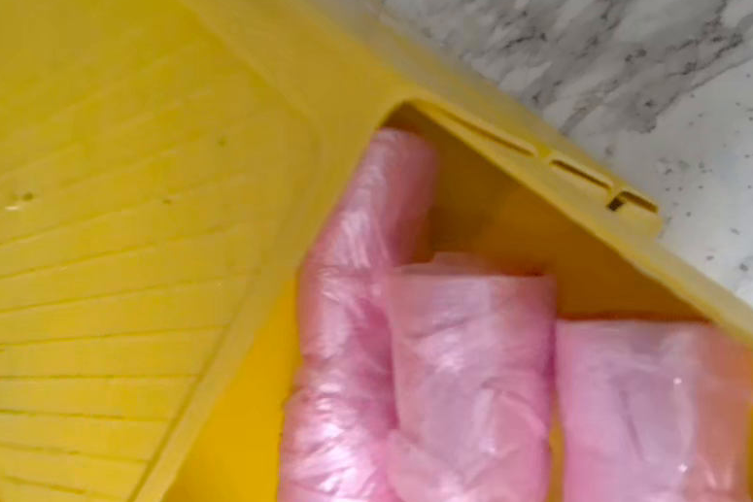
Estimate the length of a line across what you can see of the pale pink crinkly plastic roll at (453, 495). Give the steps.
Physical span ≈ 3.1 cm
Opposite edges: (400, 495), (546, 496)
Span in the image = √((546 - 400)² + (496 - 495)²) = 146 px
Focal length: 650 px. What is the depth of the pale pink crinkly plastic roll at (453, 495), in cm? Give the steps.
Distance = focal length · physical span / span in the image = 650 · 3.1 / 146 = 13.8 cm
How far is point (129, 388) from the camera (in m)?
0.163
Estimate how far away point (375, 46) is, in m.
0.131
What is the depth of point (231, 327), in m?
0.137
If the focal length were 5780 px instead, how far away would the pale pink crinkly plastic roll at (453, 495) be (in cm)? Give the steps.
Distance = focal length · physical span / span in the image = 5780 · 3.1 / 146 = 122.7 cm
